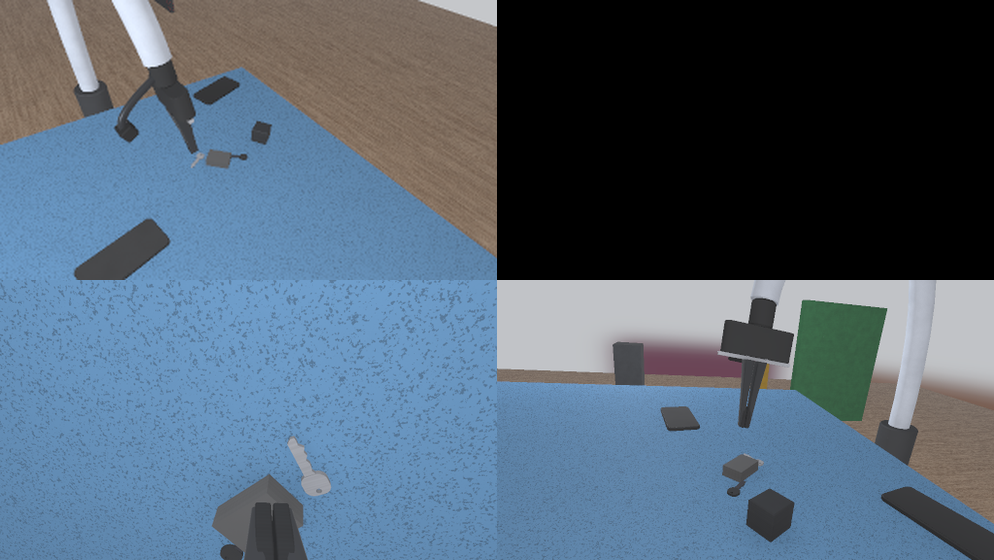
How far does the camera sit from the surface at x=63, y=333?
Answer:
From the look of it, the surface at x=63, y=333 is 17.9 centimetres from the camera.
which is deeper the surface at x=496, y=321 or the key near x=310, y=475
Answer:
From the camera's viewpoint, the farther of the surface at x=496, y=321 and the key near x=310, y=475 is the key near x=310, y=475.
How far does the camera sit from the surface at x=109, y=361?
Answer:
The scene depth at the surface at x=109, y=361 is 18.3 centimetres.
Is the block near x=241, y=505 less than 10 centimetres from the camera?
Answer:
no
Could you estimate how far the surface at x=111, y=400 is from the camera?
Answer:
The camera sees the surface at x=111, y=400 at a depth of 19.8 centimetres.
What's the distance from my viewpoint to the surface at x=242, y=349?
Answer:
The estimated depth of the surface at x=242, y=349 from the camera is 16.7 centimetres.
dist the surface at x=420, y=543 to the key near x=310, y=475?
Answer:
The actual distance between the surface at x=420, y=543 and the key near x=310, y=475 is close to 10.3 centimetres.
